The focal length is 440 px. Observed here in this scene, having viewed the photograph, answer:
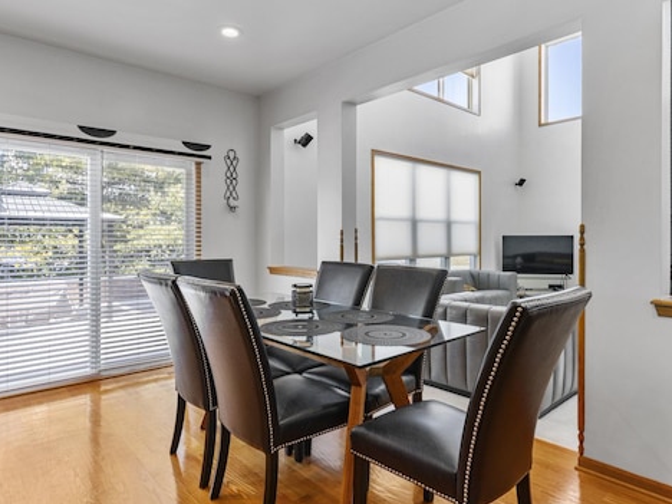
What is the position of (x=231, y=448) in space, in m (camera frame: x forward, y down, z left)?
(2.47, 1.10, 0.58)

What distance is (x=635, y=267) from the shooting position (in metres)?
2.06

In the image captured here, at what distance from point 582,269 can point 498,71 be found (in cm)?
542

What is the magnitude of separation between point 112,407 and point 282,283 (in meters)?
1.78

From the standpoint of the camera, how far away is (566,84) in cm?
677

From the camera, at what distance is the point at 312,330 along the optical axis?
6.54 ft

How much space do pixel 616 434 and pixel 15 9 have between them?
417cm

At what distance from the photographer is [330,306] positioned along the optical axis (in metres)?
2.71

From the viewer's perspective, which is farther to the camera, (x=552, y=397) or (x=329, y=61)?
(x=329, y=61)

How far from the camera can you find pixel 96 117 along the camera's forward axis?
11.6 feet

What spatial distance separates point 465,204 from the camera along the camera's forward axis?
6186 mm

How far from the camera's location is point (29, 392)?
10.7ft

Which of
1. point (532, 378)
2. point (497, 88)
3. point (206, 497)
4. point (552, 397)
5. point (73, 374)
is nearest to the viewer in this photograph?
point (532, 378)

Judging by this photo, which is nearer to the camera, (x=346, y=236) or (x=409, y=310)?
(x=409, y=310)

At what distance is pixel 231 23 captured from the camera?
2979 millimetres

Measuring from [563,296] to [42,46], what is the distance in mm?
3856

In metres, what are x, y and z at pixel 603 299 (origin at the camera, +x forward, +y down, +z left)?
(2.15, 0.23, -1.30)

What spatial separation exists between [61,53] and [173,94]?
0.88 m

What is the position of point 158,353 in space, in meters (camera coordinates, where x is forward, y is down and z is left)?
(3.94, 0.91, 1.59)

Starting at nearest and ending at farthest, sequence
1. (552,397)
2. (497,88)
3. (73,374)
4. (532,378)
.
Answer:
(532,378)
(552,397)
(73,374)
(497,88)

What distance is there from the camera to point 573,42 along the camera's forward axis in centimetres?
647

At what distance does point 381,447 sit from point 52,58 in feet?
11.9

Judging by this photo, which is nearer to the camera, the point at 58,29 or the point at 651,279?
the point at 651,279
